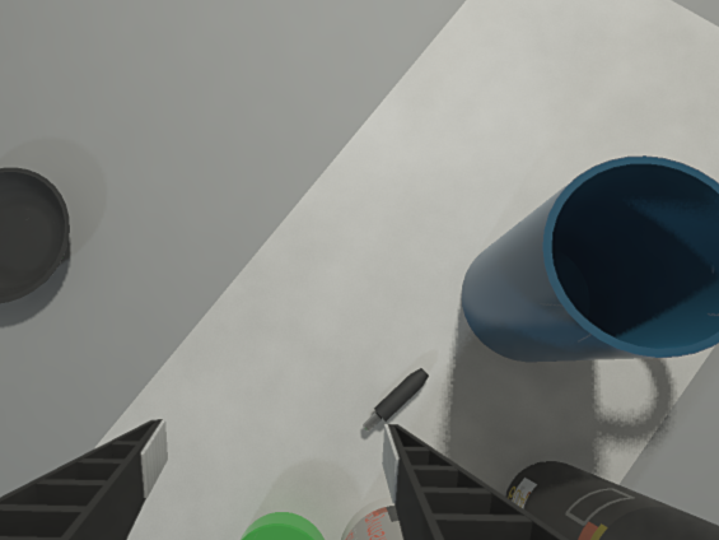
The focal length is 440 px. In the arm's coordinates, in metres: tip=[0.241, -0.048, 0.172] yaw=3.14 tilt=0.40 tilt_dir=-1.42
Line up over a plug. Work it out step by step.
Plug: at (397, 397)
Going straight down, the gripper lands at: (299, 411)
Gap right in the image ≈ 0.054 m
Gap up in the image ≈ 0.010 m
Image right, in the arm's axes = (cos(yaw), sin(yaw)) = (cos(3.14), sin(3.14)) = (-1.000, 0.002)
Image up, in the arm's axes = (-sin(yaw), cos(yaw)) = (-0.002, -1.000)
Move = gap right · image right + gap up · image up = 0.054 · (-1.000, 0.002) + 0.010 · (-0.002, -1.000) = (-0.054, -0.010) m
Target = tip + move = (0.241, -0.048) + (-0.054, -0.010) = (0.187, -0.058) m
Distance to move = √((-0.054)² + (-0.010)²) = 0.055 m
Lined up before the move (within 0.02 m)? 0.055 ≥ 0.02, so no
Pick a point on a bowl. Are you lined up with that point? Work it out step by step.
Bowl: at (1, 236)
Going straight down, the gripper lands at: (299, 411)
Gap right in the image ≈ -0.193 m
Gap up in the image ≈ 0.104 m
Image right, in the arm's axes = (cos(yaw), sin(yaw)) = (cos(3.14), sin(3.14)) = (-1.000, 0.002)
Image up, in the arm's axes = (-sin(yaw), cos(yaw)) = (-0.002, -1.000)
Move = gap right · image right + gap up · image up = -0.193 · (-1.000, 0.002) + 0.104 · (-0.002, -1.000) = (0.193, -0.104) m
Target = tip + move = (0.241, -0.048) + (0.193, -0.104) = (0.434, -0.152) m
Distance to move = √(0.193² + (-0.104)²) = 0.219 m
Lined up (within 0.02 m)? 0.219 ≥ 0.02, so no
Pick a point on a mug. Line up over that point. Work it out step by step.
Mug: at (621, 269)
Going straight down, the gripper lands at: (299, 411)
Gap right in the image ≈ 0.161 m
Gap up in the image ≈ 0.076 m
Image right, in the arm's axes = (cos(yaw), sin(yaw)) = (cos(3.14), sin(3.14)) = (-1.000, 0.002)
Image up, in the arm's axes = (-sin(yaw), cos(yaw)) = (-0.002, -1.000)
Move = gap right · image right + gap up · image up = 0.161 · (-1.000, 0.002) + 0.076 · (-0.002, -1.000) = (-0.161, -0.076) m
Target = tip + move = (0.241, -0.048) + (-0.161, -0.076) = (0.080, -0.124) m
Distance to move = √((-0.161)² + (-0.076)²) = 0.178 m
Lined up before the move (within 0.02 m)? 0.178 ≥ 0.02, so no
